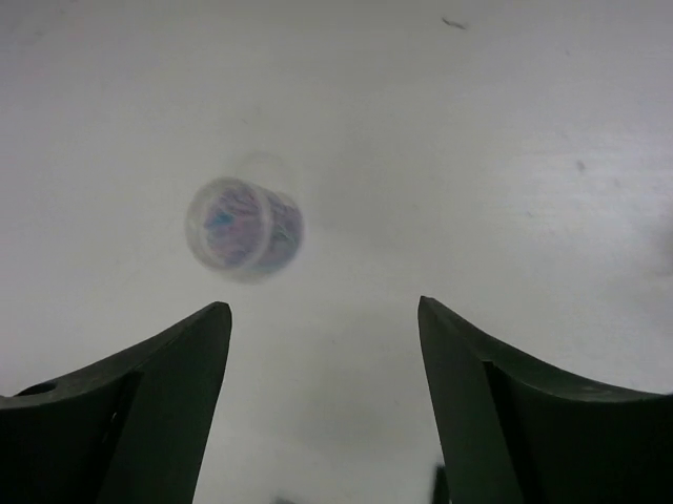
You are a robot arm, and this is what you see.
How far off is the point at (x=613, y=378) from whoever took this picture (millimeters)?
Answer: about 223 mm
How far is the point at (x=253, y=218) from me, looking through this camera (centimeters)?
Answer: about 30.6 cm
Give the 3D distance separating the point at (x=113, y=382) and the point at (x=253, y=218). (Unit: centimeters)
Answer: about 23.5 cm
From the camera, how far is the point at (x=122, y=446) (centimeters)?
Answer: about 7.6 cm
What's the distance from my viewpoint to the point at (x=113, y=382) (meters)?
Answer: about 0.078 m
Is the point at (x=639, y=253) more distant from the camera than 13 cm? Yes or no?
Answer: yes
